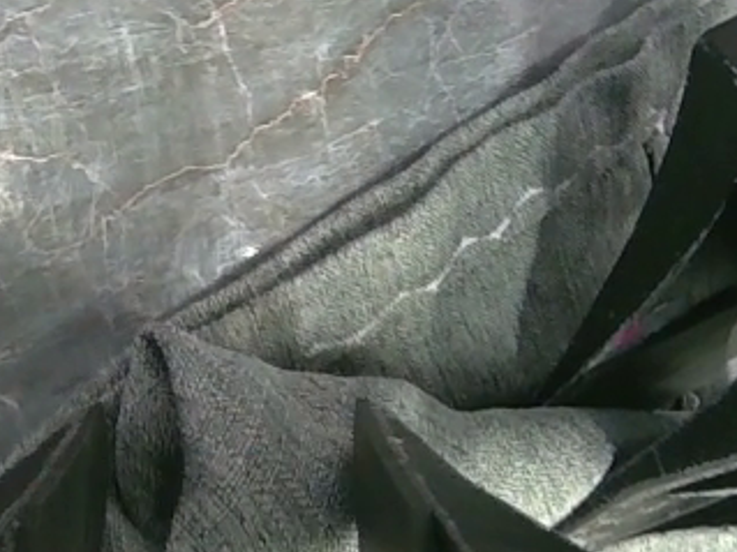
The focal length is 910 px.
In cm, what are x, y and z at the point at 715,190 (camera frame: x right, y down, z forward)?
(6.6, -1.6, 18.5)

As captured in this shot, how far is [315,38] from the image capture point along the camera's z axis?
0.555ft

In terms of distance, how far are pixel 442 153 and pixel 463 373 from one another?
0.176 feet

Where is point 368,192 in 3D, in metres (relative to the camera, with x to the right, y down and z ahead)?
(0.000, -0.017, 0.188)

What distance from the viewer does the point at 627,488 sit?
19.5 centimetres

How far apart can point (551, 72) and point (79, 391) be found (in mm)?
132

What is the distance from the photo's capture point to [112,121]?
145mm

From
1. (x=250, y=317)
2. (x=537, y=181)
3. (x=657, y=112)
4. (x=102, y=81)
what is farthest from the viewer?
(x=657, y=112)

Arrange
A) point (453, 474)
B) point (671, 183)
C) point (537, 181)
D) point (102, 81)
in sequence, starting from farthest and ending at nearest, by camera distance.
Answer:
1. point (537, 181)
2. point (671, 183)
3. point (102, 81)
4. point (453, 474)

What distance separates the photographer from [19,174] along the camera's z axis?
0.446 feet

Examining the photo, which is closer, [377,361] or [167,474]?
[167,474]

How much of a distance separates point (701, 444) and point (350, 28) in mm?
104

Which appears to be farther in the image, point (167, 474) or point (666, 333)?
point (666, 333)

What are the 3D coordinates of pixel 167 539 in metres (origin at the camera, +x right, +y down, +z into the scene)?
(-0.033, 0.044, 0.146)

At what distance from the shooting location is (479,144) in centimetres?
20.7

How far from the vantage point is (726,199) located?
18.3cm

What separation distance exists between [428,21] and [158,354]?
8.7 cm

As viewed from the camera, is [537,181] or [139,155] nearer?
[139,155]

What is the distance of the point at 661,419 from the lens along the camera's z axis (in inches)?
8.71

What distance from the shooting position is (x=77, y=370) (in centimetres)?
15.1

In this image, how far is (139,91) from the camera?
147 millimetres

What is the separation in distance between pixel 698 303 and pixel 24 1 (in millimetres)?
152

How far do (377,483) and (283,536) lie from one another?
0.031 metres
